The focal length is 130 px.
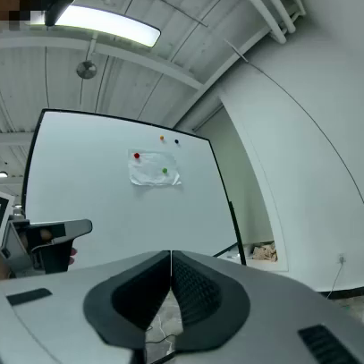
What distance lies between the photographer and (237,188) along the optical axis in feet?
5.930

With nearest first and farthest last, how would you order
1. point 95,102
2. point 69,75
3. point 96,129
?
1. point 96,129
2. point 69,75
3. point 95,102

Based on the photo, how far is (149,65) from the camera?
120.6 centimetres

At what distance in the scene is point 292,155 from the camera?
1.151 metres

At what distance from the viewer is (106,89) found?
1.457 meters

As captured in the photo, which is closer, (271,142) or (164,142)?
(164,142)

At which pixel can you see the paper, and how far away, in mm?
[154, 167], 737 mm

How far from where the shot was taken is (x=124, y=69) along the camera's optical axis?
129.5 cm

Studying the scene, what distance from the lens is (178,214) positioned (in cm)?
73.0

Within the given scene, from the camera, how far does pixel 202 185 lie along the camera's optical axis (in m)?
0.941

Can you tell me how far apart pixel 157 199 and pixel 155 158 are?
239 mm

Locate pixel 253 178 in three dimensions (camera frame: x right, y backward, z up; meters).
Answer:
(0.919, -1.637, 0.044)

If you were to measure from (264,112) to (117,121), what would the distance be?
1559mm

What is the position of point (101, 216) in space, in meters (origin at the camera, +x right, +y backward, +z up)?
(-0.326, -0.489, -0.140)

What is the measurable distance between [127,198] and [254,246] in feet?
5.661

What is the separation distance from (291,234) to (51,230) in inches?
66.51

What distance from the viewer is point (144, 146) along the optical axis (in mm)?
746

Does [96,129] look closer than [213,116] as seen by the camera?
Yes
